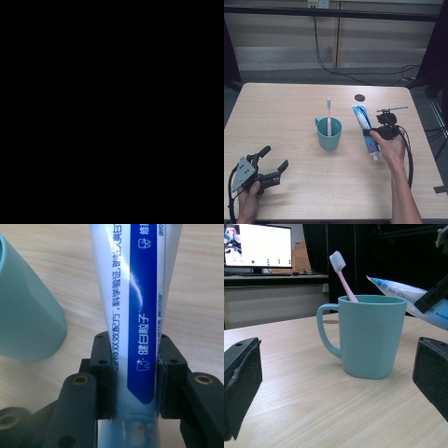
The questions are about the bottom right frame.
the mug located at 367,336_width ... 10.6 cm
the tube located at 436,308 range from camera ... 32.1 cm
